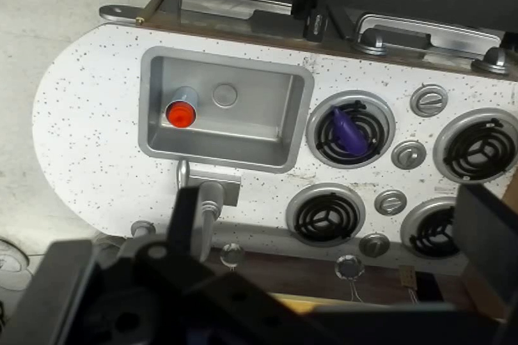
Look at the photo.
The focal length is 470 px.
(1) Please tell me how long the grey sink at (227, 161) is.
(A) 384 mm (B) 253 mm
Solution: (B) 253 mm
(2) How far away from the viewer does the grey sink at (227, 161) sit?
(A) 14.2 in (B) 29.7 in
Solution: (B) 29.7 in
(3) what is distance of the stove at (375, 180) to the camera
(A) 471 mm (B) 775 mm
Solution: (B) 775 mm
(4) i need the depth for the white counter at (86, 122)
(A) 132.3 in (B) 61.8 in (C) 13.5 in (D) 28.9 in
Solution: (D) 28.9 in
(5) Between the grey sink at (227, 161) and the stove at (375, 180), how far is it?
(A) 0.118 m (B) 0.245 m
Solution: (B) 0.245 m
